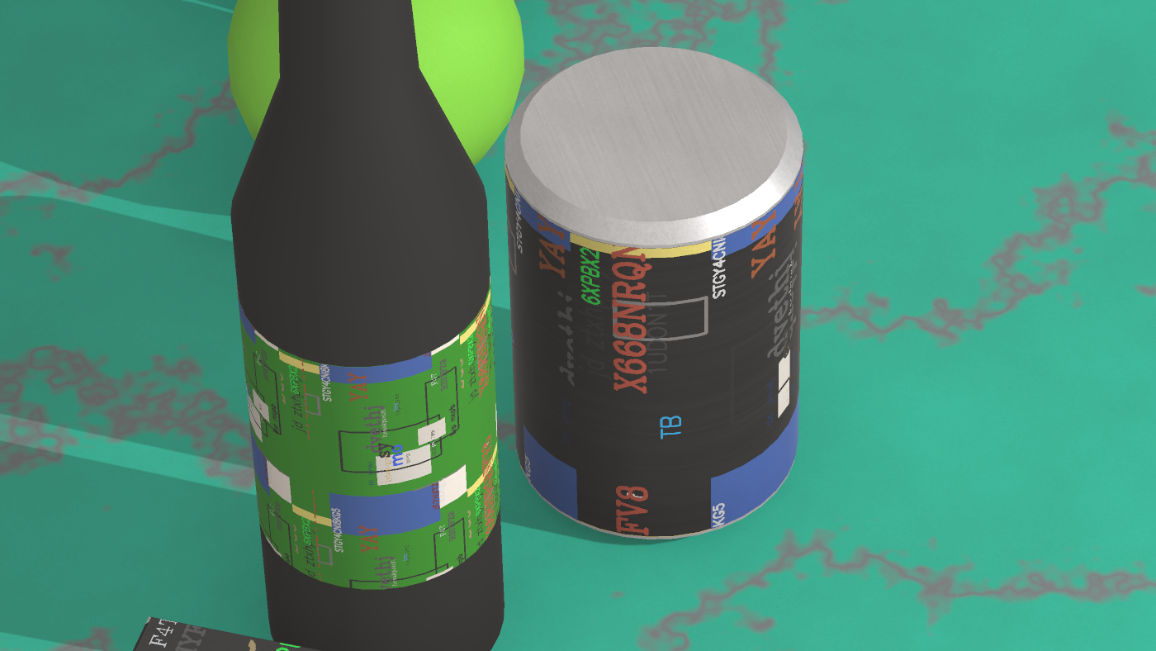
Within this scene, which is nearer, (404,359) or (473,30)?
(404,359)

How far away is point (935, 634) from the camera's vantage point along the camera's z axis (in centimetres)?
116.9

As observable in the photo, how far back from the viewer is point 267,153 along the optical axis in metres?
1.061

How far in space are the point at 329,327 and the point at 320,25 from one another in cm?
7.9

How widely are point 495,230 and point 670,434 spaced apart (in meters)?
0.139

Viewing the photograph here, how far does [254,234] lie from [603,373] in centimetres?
12.1

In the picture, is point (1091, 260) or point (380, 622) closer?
point (380, 622)

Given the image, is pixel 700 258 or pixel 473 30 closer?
pixel 700 258

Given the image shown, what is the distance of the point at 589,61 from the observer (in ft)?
3.820

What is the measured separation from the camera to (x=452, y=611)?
1.144 meters

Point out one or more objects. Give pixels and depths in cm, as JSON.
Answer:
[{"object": "can", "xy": [655, 290], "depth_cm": 113.0}]

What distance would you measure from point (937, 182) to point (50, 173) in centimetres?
24.9

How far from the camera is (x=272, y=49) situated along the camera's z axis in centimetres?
124.9

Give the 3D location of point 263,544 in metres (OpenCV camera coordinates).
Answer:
(-0.078, 0.054, 1.149)

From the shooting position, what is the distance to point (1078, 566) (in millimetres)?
1186

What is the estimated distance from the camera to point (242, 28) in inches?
49.66

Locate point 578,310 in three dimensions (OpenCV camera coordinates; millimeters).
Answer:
(0, -4, 1142)

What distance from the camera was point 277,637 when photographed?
116.5 centimetres
